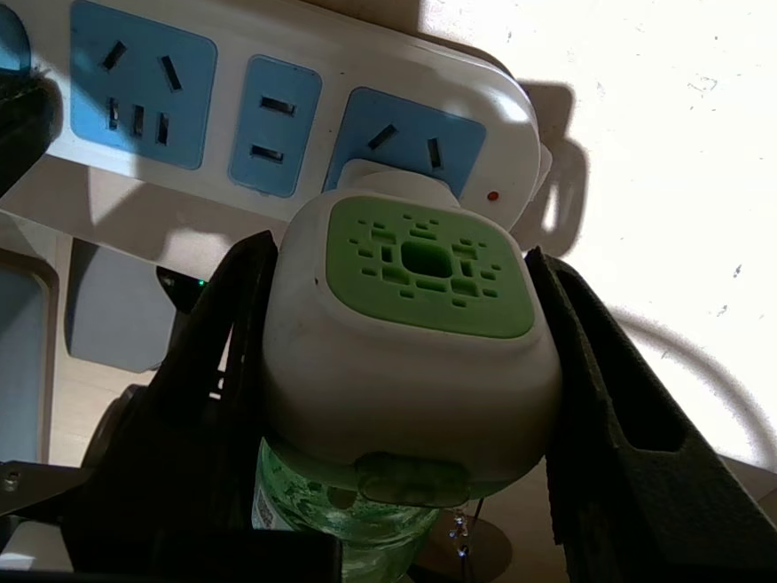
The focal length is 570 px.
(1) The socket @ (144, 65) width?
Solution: Roughly 3.6 centimeters
